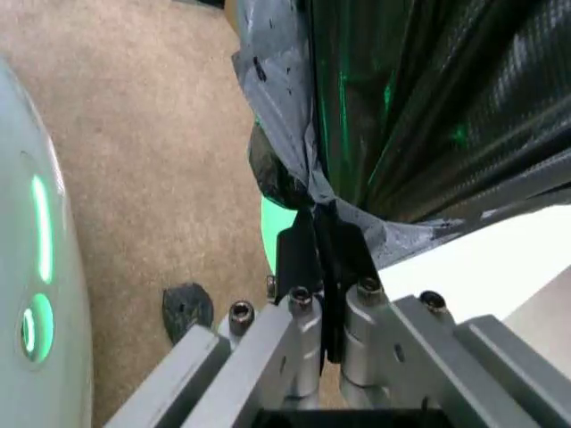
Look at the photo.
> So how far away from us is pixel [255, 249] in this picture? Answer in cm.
Its depth is about 45.8 cm.
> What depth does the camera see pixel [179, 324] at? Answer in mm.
353 mm or so.
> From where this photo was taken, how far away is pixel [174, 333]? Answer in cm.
Pixel [174, 333] sits about 35.1 cm away.
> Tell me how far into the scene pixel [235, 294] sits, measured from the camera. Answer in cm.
Roughly 41.6 cm from the viewpoint.
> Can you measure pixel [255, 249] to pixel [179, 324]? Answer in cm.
Somewhere around 14.7 cm.
